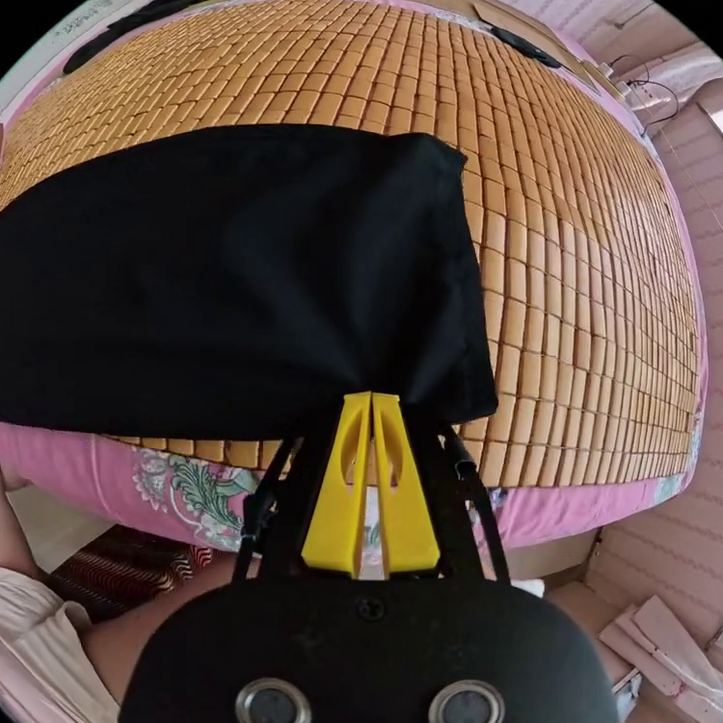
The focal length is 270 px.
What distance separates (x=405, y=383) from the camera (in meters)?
0.147

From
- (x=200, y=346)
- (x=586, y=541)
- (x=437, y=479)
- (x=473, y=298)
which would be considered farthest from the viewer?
(x=586, y=541)

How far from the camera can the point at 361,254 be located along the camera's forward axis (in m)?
0.151

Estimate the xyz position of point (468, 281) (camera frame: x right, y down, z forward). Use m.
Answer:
(0.069, -0.053, 0.166)

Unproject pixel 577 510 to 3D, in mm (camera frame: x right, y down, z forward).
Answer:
(205, 134, 178)

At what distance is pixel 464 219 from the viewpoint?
0.557 ft

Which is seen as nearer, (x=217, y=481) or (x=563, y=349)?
(x=217, y=481)

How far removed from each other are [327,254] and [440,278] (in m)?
0.069

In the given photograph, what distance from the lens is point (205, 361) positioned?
0.136 meters

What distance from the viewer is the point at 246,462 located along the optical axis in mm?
143

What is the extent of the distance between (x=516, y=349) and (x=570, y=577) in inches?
51.97

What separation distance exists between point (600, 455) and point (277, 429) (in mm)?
275

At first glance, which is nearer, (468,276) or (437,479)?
(437,479)

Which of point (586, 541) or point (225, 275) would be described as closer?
point (225, 275)

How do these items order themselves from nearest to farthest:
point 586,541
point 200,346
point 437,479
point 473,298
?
point 437,479 → point 200,346 → point 473,298 → point 586,541

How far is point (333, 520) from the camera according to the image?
0.063m

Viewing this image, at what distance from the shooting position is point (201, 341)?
0.136 m

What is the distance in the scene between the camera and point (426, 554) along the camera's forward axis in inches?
2.07

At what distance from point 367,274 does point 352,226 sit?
0.100 feet

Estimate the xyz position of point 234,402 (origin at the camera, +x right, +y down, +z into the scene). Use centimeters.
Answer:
(-7.0, 2.1, 13.9)

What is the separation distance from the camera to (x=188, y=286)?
13.8 cm

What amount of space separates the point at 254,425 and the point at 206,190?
0.152 m

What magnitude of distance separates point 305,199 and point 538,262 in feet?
0.576
